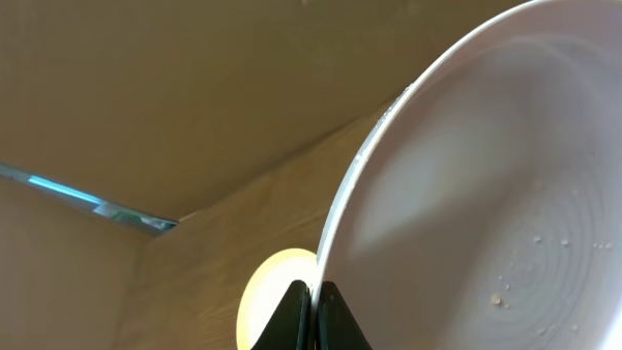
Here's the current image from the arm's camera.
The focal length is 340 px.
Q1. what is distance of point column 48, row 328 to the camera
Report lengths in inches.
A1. Point column 48, row 328 is at a depth of 28.4 inches.

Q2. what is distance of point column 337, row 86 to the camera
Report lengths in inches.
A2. Point column 337, row 86 is at a depth of 21.4 inches.

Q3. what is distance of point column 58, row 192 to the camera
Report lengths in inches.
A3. Point column 58, row 192 is at a depth of 30.1 inches.

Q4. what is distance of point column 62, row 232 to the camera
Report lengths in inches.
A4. Point column 62, row 232 is at a depth of 31.4 inches.

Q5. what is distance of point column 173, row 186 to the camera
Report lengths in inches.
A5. Point column 173, row 186 is at a depth of 29.6 inches.

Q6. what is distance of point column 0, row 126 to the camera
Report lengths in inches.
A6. Point column 0, row 126 is at a depth of 23.2 inches.

